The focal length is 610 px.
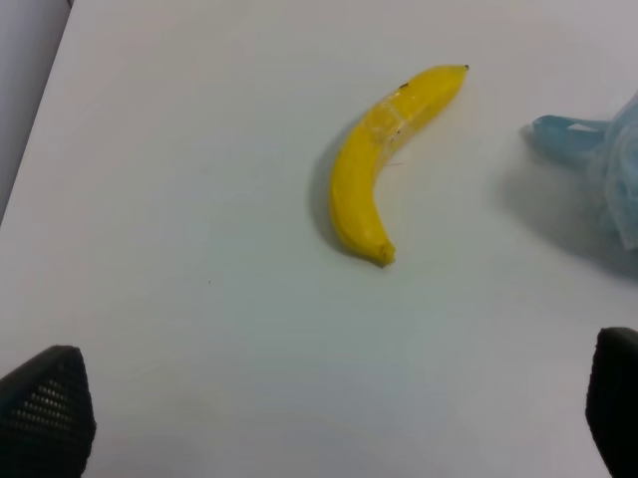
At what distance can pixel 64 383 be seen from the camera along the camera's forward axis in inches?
4.29

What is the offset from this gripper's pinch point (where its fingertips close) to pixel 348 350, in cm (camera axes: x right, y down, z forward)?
(1.3, 4.0, 25.8)

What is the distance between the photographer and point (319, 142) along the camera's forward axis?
0.47 m

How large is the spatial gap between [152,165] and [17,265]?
0.387 feet

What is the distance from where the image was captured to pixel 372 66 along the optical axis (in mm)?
507

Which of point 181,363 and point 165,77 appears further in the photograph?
point 165,77

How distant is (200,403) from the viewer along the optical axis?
1.203ft

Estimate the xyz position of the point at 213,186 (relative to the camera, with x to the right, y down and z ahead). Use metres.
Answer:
(-0.081, -0.040, 0.453)

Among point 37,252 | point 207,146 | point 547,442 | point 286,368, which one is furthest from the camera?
point 207,146

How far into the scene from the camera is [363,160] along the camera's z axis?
1.392 feet

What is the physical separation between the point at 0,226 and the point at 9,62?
0.537 ft

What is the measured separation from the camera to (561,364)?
1.194 feet

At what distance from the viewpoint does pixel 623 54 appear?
0.49 meters

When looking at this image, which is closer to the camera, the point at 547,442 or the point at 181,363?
the point at 547,442

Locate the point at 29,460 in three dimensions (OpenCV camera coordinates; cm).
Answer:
(-4.7, 3.5, 9.8)

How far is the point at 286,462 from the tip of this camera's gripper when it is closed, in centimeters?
24.7

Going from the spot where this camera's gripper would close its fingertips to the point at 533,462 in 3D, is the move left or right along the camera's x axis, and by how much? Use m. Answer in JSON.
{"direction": "right", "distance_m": 0.112}

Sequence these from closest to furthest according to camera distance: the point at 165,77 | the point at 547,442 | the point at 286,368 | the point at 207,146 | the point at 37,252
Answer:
the point at 547,442 → the point at 286,368 → the point at 37,252 → the point at 207,146 → the point at 165,77

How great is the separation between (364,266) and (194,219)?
12.8 centimetres

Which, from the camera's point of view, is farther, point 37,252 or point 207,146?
point 207,146

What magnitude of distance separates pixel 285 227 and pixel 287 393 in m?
0.12

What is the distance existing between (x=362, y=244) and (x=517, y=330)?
11.0 cm

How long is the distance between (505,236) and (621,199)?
0.08 meters

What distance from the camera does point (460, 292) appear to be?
393mm

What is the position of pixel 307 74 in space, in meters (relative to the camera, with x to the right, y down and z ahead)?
(-0.012, -0.139, 0.508)

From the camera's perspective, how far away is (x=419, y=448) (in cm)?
34.4

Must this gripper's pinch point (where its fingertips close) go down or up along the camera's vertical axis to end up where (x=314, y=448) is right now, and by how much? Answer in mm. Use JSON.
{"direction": "down", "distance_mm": 91}
